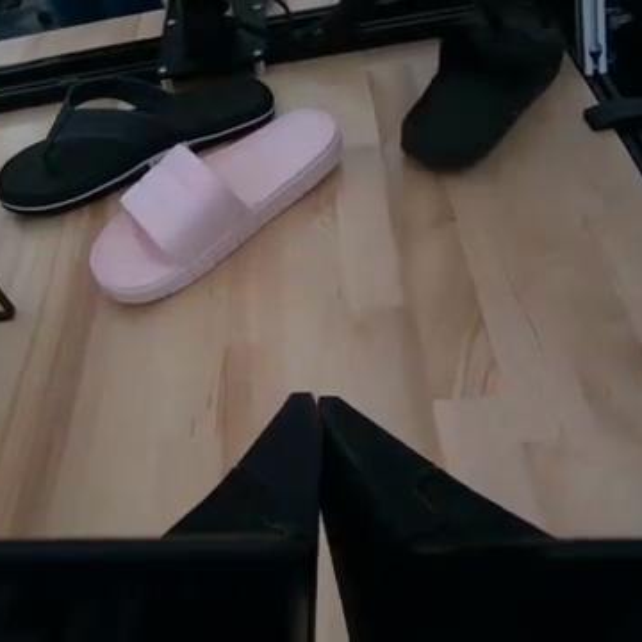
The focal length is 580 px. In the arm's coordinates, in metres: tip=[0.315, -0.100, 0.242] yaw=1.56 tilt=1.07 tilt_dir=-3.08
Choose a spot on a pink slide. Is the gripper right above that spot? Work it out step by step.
Pink slide: pixel (202, 202)
Where the gripper would land: below the image
Gap right in the image ≈ -0.082 m
Gap up in the image ≈ 0.310 m
Image right, in the arm's axes = (cos(yaw), sin(yaw)) = (cos(1.56), sin(1.56)) = (0.011, 1.000)
Image up, in the arm's axes = (-sin(yaw), cos(yaw)) = (-1.000, 0.011)
Move = gap right × image right + gap up × image up = -0.082 × (0.011, 1.000) + 0.310 × (-1.000, 0.011) = (-0.311, -0.079) m
New position = tip + move = (0.315, -0.100) + (-0.311, -0.079) = (0.004, -0.179) m
Length of the move = √((-0.311)² + (-0.079)²) = 0.321 m
Lined up (within 0.02 m)? 0.321 ≥ 0.02, so no
